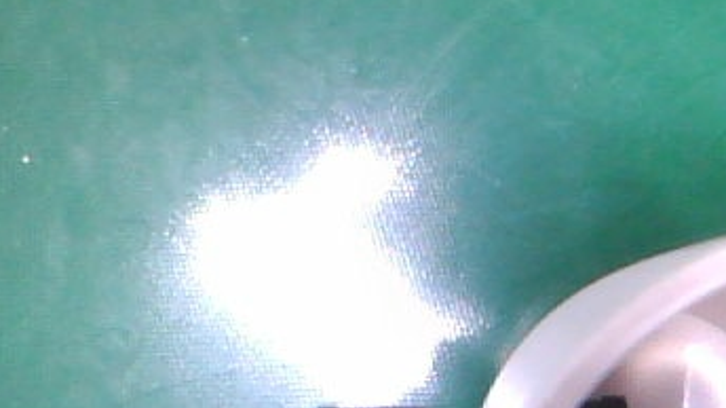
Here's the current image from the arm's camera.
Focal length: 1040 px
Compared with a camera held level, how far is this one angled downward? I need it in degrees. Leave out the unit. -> 80
